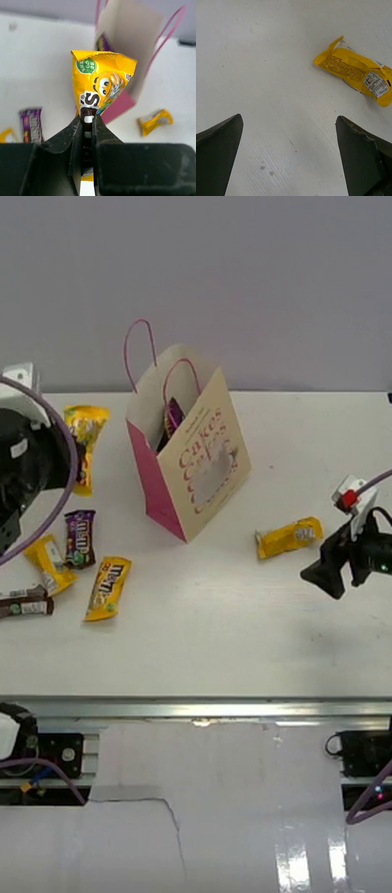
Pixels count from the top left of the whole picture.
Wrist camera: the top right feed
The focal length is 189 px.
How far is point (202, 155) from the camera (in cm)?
8.7
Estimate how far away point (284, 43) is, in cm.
31.5
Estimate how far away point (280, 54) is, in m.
0.312
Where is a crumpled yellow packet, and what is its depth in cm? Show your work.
Position in the image: (359, 72)
Edge pixels: (352, 87), (370, 59)
Apparent size = √((370 - 352)² + (87 - 59)²) = 33 px
Real size ≈ 4.8 cm
Depth = focal length × real size / apparent size = 189 × 4.8 / 33 = 27.5 cm
